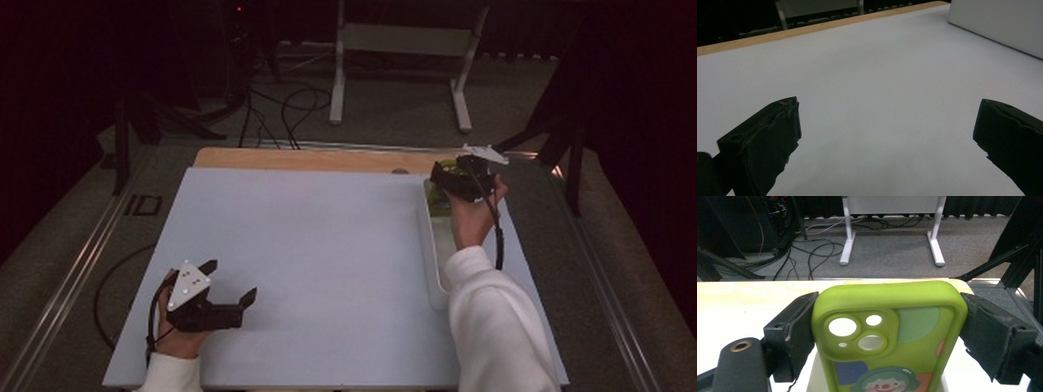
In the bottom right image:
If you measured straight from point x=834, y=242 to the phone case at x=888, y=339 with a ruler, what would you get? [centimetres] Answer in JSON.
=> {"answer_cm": 165.3}
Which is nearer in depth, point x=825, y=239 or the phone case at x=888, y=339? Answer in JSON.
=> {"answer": "phone case at x=888, y=339"}
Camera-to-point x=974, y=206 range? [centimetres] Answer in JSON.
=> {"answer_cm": 179.9}
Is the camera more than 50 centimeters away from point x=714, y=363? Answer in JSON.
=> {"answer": false}
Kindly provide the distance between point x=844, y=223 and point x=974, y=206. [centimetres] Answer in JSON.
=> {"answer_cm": 135.6}
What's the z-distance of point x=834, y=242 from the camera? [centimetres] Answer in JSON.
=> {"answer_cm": 162.8}
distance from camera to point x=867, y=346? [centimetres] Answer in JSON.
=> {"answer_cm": 8.6}
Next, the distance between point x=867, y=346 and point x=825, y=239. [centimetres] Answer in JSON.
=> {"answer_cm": 172.3}
